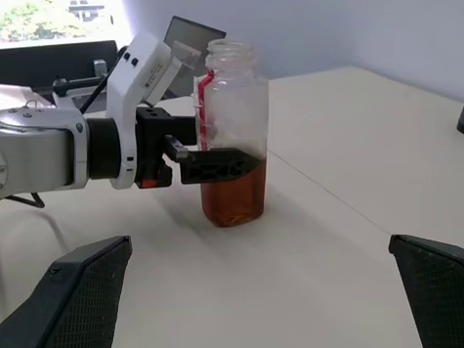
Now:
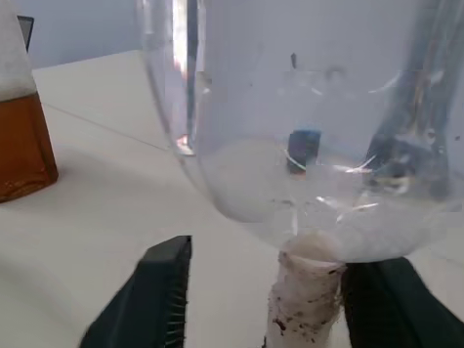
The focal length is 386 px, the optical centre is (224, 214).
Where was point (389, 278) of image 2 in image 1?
on the gripper
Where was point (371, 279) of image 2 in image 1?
on the gripper
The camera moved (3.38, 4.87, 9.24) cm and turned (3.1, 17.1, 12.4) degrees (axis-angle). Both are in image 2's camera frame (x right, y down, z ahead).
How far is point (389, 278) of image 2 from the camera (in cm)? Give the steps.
Match in image 1: it moves with the camera, so can't triangulate
Estimated depth ≈ 7.2 cm
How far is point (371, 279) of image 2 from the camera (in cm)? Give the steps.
Match in image 1: it moves with the camera, so can't triangulate
Estimated depth ≈ 7.4 cm
